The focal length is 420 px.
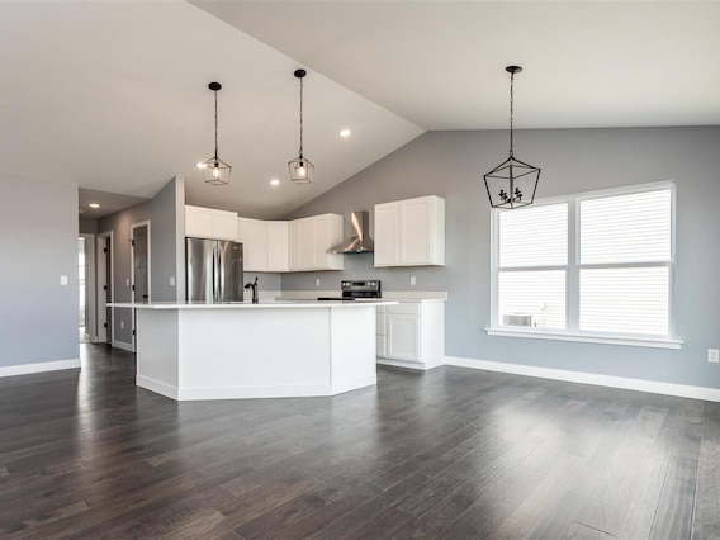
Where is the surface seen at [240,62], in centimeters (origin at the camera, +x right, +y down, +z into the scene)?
(-112, -193, 388)

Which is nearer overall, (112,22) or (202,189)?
(112,22)

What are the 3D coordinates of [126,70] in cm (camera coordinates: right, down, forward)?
(-208, -178, 369)

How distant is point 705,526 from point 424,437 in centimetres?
153

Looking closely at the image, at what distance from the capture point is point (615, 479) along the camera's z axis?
235 cm

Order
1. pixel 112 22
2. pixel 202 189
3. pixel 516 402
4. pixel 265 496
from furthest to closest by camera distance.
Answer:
pixel 202 189
pixel 516 402
pixel 112 22
pixel 265 496

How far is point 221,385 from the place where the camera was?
390 centimetres

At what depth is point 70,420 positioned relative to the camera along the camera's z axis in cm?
335

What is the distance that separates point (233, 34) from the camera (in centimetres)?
355

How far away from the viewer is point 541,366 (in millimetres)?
4886

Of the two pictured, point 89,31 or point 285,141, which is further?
point 285,141

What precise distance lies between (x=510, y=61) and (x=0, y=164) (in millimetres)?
5624

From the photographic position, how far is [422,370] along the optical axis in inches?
207

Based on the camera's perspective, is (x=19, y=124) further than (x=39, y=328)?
No

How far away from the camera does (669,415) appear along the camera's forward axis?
3495 mm

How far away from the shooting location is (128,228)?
7.08 meters

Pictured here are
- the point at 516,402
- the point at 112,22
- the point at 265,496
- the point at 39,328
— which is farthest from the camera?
the point at 39,328

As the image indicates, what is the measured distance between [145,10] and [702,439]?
5117 mm

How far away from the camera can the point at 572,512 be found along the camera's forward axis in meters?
2.02

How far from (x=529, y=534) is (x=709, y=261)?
348 centimetres

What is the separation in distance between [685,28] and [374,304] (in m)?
3.05

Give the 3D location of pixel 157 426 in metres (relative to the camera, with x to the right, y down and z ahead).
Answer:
(-1.55, 1.20, 3.17)

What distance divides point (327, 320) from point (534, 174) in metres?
3.05
